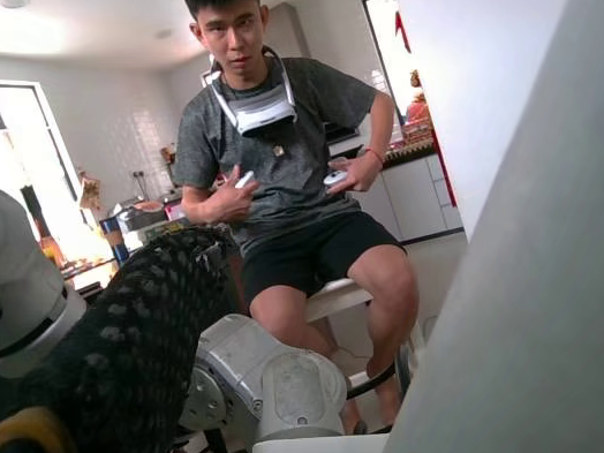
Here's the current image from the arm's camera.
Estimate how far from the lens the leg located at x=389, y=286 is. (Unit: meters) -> 1.013 meters
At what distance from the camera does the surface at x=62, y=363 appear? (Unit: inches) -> 2.6 inches
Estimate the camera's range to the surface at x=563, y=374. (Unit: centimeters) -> 6.8 centimeters
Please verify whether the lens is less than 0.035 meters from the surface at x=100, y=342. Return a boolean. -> false
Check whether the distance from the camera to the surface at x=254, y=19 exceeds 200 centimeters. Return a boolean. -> false
